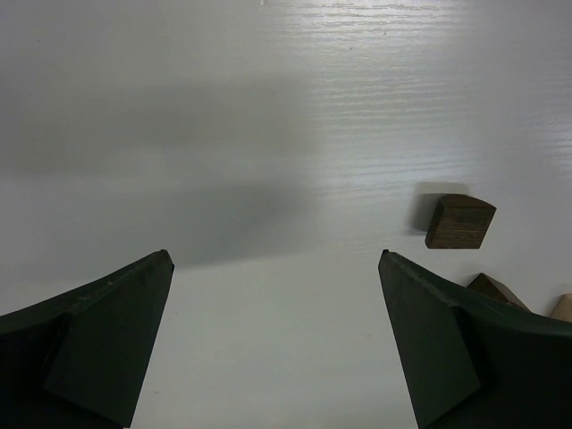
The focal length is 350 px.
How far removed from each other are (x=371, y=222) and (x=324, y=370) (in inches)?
5.55

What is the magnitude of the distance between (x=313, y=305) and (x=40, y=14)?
21.2cm

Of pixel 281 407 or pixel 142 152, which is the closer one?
pixel 142 152

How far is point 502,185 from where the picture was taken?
215 mm

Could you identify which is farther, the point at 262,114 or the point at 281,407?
the point at 281,407

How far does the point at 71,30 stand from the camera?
0.473ft

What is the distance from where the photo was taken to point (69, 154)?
0.169 meters

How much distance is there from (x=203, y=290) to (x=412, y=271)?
14.8 cm

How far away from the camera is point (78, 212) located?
185 millimetres

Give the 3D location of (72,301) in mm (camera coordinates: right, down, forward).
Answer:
(-57, 23, 91)

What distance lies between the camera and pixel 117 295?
0.103m

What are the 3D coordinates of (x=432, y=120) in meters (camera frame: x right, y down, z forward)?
(0.077, -0.051, 0.187)

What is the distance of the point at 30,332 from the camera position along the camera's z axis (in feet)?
0.227

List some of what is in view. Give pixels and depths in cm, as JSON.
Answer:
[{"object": "dark cube", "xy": [459, 222], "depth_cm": 20.3}]

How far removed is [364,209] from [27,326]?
172 mm

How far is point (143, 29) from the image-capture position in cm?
14.8

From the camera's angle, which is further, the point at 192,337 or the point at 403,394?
the point at 403,394

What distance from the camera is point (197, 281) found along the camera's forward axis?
8.63 inches
